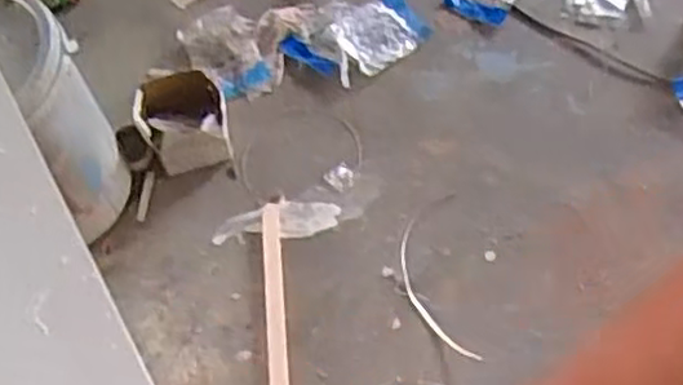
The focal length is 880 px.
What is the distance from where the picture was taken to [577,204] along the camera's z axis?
4.956ft

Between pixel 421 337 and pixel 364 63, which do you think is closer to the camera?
pixel 421 337

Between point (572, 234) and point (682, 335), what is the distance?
1.117 meters

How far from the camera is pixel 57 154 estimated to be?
1.362 metres

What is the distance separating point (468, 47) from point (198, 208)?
0.611 metres

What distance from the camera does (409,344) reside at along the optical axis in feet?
4.533

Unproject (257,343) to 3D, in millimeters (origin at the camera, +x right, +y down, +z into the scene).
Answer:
(-134, 241, 1403)

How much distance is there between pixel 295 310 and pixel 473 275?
307 mm

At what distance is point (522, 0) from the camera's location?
171.8cm

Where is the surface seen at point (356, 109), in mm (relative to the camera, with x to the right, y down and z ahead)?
(29, -155, 1633)

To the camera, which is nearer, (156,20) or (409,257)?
(409,257)

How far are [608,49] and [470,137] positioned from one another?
34.1cm

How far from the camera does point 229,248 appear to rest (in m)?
1.523

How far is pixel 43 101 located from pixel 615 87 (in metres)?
1.003

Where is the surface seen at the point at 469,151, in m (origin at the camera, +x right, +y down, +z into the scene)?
(0.231, -0.073, 1.575)

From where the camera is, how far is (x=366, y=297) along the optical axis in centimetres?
144.3

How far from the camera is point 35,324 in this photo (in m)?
0.522

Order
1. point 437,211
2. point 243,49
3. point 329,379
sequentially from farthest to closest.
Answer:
point 243,49 > point 437,211 > point 329,379

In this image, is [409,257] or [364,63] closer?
[409,257]

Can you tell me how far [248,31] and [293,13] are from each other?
0.097 meters

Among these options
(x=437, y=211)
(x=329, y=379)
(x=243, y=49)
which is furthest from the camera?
(x=243, y=49)

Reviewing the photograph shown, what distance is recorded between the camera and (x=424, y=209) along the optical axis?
5.018 ft

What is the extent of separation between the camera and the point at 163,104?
1.550 metres
